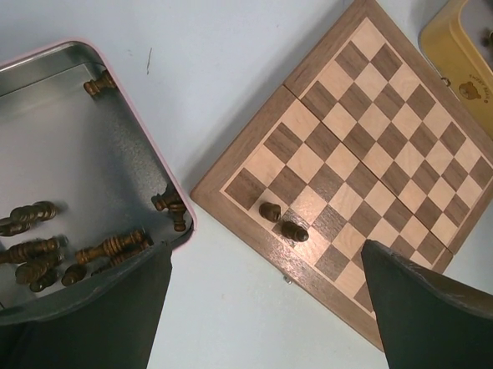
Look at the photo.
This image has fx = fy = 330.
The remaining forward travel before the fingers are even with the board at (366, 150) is 182 mm.
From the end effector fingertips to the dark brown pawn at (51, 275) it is 228 mm.
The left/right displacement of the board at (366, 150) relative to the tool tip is 105 mm right.
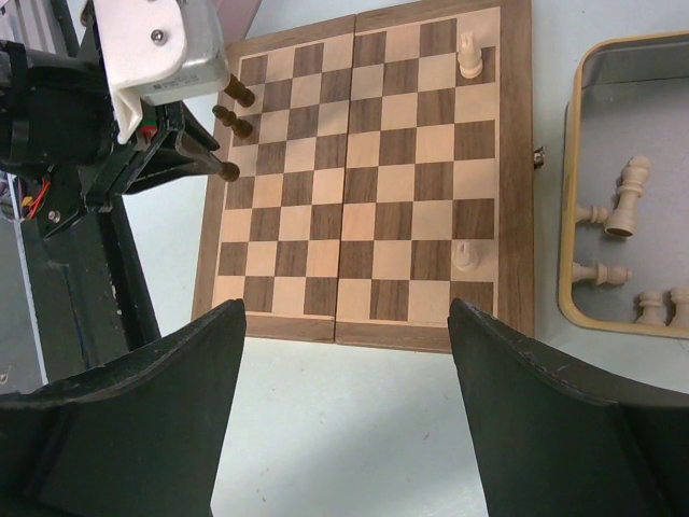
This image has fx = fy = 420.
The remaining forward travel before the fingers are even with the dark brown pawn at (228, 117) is 246 mm.
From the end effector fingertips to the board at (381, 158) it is 214 mm.
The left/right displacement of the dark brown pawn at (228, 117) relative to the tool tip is 104 mm left.
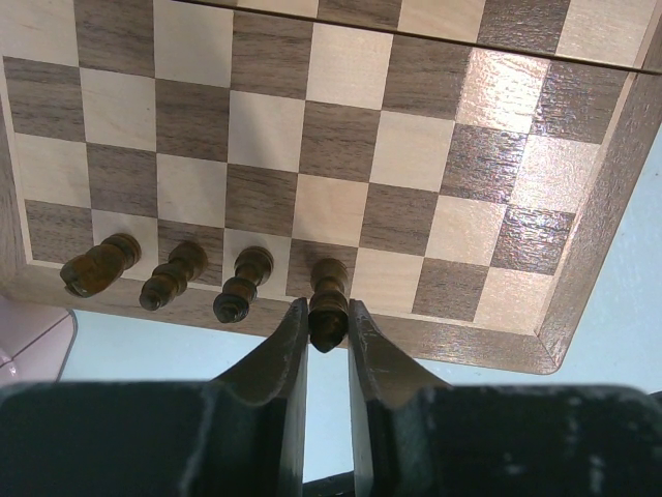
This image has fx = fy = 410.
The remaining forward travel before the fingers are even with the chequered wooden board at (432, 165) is 54 mm.
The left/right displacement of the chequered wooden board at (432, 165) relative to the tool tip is 43 mm right.
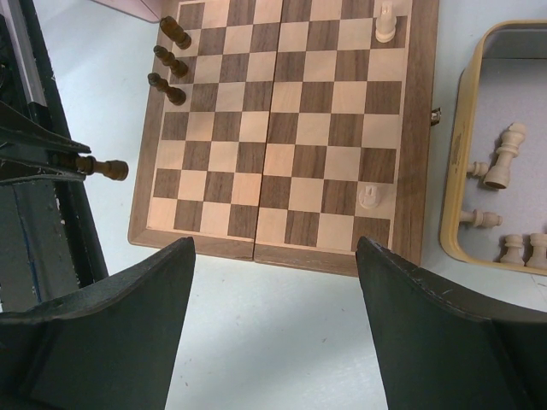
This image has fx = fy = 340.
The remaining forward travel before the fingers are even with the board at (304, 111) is 183 mm.
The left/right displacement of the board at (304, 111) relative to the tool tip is 27 mm right.
